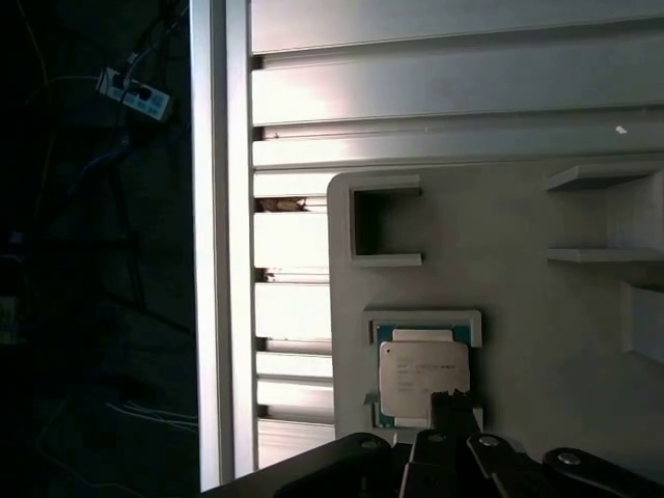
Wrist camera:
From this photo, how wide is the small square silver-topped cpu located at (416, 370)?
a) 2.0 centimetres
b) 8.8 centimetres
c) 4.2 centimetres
c) 4.2 centimetres
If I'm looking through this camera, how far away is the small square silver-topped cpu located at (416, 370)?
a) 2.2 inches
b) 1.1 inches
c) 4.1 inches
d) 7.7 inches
d) 7.7 inches
